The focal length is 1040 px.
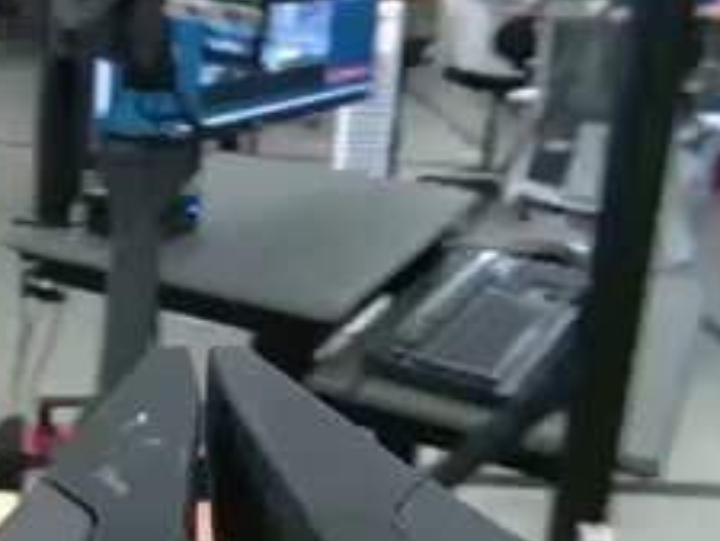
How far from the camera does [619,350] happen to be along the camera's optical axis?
818 millimetres

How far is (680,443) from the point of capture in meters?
3.31

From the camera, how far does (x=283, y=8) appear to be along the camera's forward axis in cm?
141.4

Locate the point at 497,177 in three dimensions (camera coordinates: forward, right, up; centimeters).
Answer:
(449.7, 53.8, 38.7)

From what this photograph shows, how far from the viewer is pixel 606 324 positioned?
81.2 cm

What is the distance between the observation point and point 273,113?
145.6 centimetres

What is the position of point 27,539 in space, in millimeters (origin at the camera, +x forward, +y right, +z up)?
(63, -21, -17)

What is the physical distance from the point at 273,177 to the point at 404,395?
0.59m

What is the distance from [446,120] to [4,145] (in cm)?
236.4

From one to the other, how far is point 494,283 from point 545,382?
57.6 centimetres

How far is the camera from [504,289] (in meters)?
1.38

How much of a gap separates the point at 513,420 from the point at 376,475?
0.77 metres

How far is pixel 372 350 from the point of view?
115.6 cm

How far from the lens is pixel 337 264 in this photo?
1.27 m

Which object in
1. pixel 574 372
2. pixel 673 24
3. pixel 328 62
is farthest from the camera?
pixel 328 62

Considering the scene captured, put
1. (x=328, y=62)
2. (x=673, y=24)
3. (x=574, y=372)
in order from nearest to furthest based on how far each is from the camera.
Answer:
(x=673, y=24) → (x=574, y=372) → (x=328, y=62)

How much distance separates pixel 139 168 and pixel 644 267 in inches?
15.33

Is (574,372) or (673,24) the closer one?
(673,24)

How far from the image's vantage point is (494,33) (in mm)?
5139

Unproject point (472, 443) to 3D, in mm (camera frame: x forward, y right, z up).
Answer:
(833, 79, -130)

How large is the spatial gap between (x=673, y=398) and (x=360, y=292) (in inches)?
13.61

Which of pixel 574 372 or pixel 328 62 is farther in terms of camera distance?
pixel 328 62
